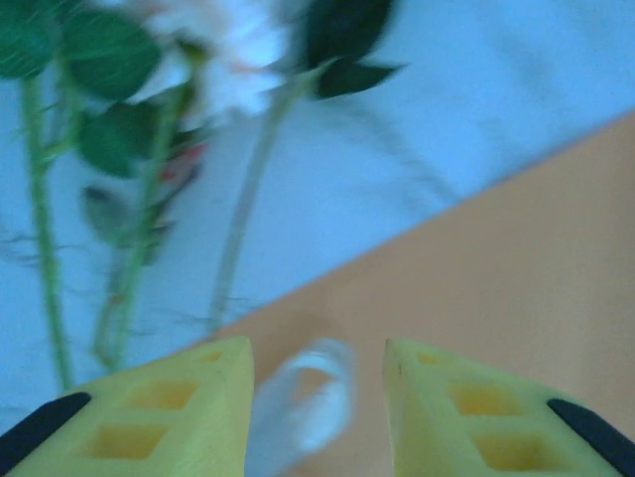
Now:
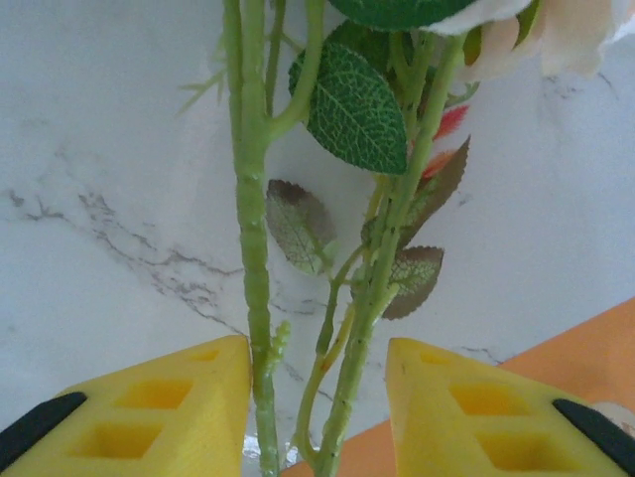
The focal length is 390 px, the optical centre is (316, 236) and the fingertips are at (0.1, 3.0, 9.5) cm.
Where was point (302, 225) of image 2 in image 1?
[109, 214]
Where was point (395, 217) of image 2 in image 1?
[145, 202]
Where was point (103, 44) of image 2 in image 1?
out of view
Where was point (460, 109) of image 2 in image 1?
[198, 147]
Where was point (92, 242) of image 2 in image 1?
out of view
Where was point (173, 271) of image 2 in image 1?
[15, 247]
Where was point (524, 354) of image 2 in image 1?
[272, 303]
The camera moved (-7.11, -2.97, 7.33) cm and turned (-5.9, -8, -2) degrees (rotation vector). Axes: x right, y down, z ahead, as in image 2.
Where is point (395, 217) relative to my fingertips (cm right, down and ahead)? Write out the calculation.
In image 1: (145, 202)
Lens distortion: small
With the camera's turn undone = (145, 202) rotated by (5.9, 8, 2) degrees = (207, 159)
Disparity in x = 207 - 395 = -188 px
Pixels from centre = 207 - 316 = -109 px
Depth = (focal length · move right - pixels from centre · move ahead) / disparity = (390 · (-7.11) - (-109) · 7.33) / (-188) = (-2772.9 - (-798.97)) / (-188) = -1973.93 / (-188) = 10.5 cm
Right of the camera = (x - centre x) · depth / focal length = (395 - 316) · 10.5 / 390 = 2.1 cm
Down from the camera = (y - centre y) · depth / focal length = (217 - 236) · 10.5 / 390 = -0.5 cm
Offset = (right, down, depth) - fingertips = (2.1, -0.5, 10.5) - (0.1, 3.0, 9.5) = (2.0, -3.5, 1.0) cm
Between the fingers? no
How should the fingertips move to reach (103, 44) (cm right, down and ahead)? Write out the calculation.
In image 1: out of view, so can't triangulate
Depth by eye ≈ 10.5 cm
Right of the camera = (x - centre x) · depth / focal length = (103 - 316) · 10.5 / 390 = -5.7 cm
Down from the camera = (y - centre y) · depth / focal length = (44 - 236) · 10.5 / 390 = -5.2 cm
Offset = (right, down, depth) - fingertips = (-5.7, -5.2, 10.5) - (0.1, 3.0, 9.5) = (-5.8, -8.2, 1.0) cm
Between the fingers? no
